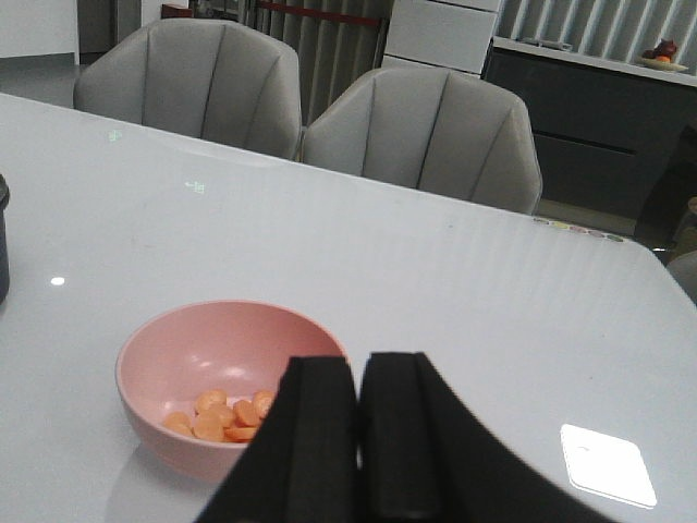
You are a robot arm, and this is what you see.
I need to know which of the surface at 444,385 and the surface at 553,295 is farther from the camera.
the surface at 553,295
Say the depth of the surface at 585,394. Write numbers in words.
forty-five centimetres
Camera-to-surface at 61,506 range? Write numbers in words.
twenty-eight centimetres
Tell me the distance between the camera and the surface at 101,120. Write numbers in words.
ninety-two centimetres
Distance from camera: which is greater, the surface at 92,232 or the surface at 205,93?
the surface at 205,93
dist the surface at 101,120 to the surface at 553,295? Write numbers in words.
seventy-seven centimetres
